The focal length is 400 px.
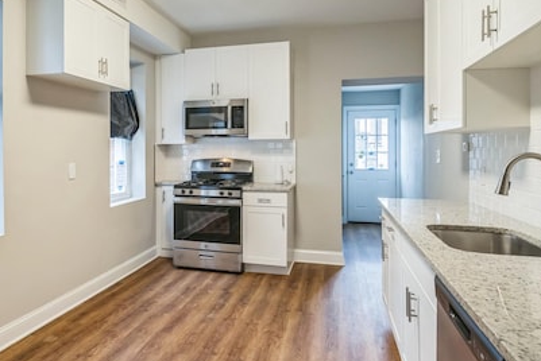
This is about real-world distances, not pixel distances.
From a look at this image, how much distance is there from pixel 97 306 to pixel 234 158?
2197mm

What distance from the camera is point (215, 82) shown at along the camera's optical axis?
14.0 ft

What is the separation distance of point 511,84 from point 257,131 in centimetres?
252

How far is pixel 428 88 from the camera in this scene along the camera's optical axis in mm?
2860

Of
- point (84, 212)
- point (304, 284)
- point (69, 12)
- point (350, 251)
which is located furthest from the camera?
point (350, 251)

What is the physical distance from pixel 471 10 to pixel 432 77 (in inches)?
31.8

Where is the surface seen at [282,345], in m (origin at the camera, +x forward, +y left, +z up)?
(2.66, -0.06, -1.05)

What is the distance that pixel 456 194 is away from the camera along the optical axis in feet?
11.7

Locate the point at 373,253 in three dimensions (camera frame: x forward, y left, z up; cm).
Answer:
(512, -120, -87)

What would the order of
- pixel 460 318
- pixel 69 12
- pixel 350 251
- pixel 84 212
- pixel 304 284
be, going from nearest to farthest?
pixel 460 318
pixel 69 12
pixel 84 212
pixel 304 284
pixel 350 251

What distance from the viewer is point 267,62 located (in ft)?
13.6

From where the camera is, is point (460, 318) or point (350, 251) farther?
point (350, 251)

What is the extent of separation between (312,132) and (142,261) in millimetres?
2328

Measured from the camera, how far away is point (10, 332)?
2.39m

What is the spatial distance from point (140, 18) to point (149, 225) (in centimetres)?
220

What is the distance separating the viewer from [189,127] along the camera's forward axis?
4265 millimetres

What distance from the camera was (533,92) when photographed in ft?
6.91

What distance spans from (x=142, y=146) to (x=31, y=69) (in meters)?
1.84

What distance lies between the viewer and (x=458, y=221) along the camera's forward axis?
7.57 ft

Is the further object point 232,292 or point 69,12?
point 232,292

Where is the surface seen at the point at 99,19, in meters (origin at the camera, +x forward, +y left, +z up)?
(2.71, 1.27, 1.20)

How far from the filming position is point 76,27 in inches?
97.4

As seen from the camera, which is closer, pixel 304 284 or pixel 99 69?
pixel 99 69
